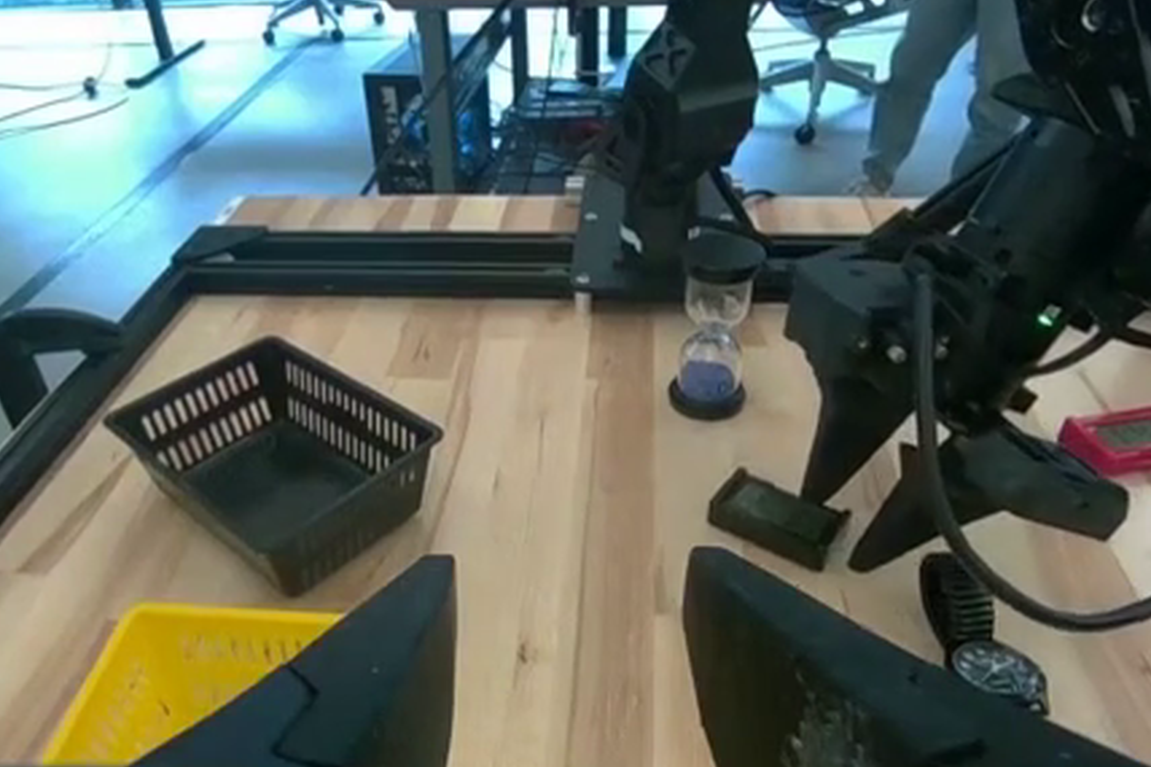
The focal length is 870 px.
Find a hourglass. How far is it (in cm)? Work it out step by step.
Location: (724, 254)
Endpoints: (700, 419), (727, 232)
Span in the image = √((727 − 700)² + (419 − 232)²) = 189 px
True span ≈ 10.9 cm
Depth = focal length × true span / span in the image = 870 × 10.9 / 189 = 50.2 cm
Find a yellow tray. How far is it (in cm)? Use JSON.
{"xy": [186, 655], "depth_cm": 35.8}
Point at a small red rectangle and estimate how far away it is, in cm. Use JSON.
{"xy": [1136, 440], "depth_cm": 45.9}
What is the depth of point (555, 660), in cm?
38.9
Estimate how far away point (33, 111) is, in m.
3.84
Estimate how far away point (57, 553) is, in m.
0.46
